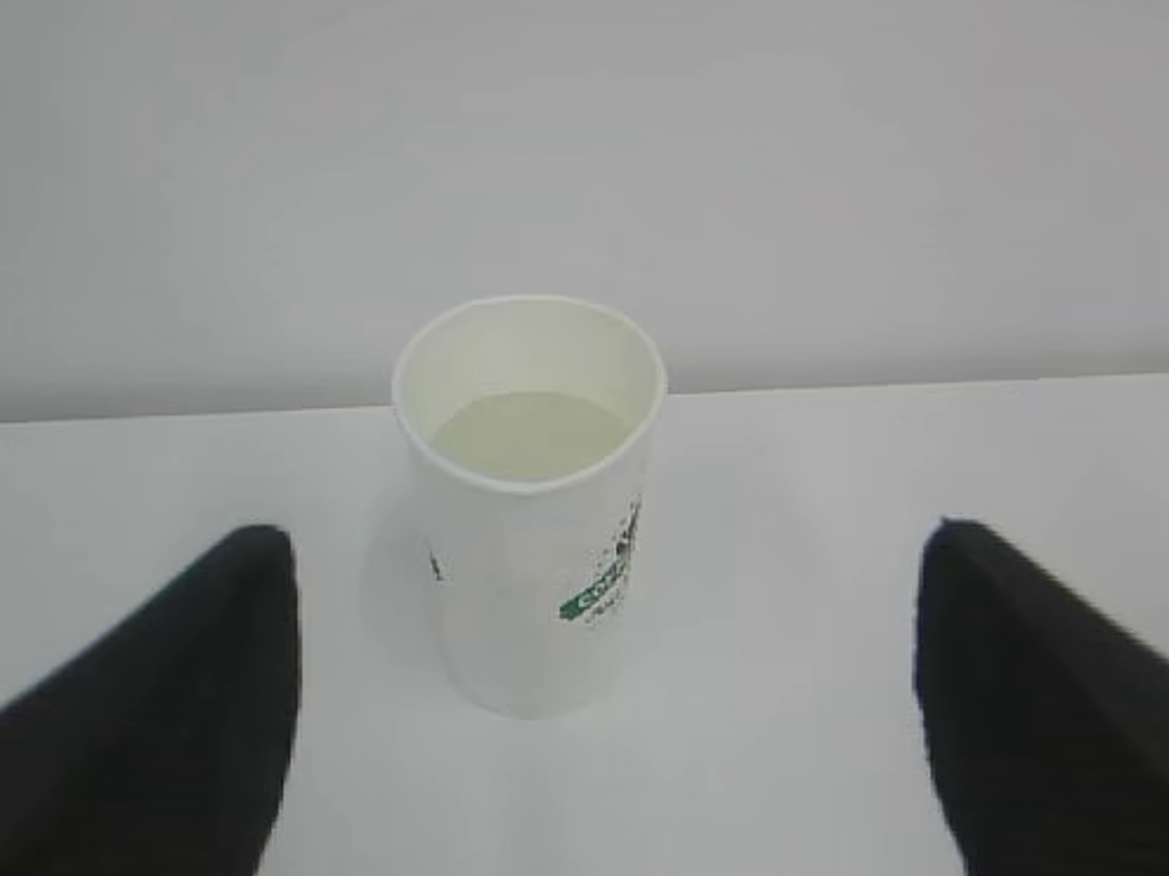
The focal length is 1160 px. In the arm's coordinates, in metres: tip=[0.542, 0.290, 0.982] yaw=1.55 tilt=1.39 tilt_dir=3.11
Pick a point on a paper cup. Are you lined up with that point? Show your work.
Paper cup: at (532, 497)
Where the gripper would land if lowered straight down: below the picture
Error right in the picture ~ -0.012 m
Error up in the picture ~ 0.143 m
Picture right, in the arm's axes = (cos(yaw), sin(yaw)) = (cos(1.55), sin(1.55)) = (0.021, 1.000)
Picture up, in the arm's axes = (-sin(yaw), cos(yaw)) = (-1.000, 0.021)
Move = error right * picture right + error up * picture up = -0.012 * (0.021, 1.000) + 0.143 * (-1.000, 0.021) = (-0.143, -0.009) m
Goal = tip + move = (0.542, 0.290) + (-0.143, -0.009) = (0.399, 0.281) m
Length of the move = sqrt((-0.143)**2 + (-0.009)**2) = 0.143 m
Lined up (within 0.02 m)? 0.143 >= 0.02, so no
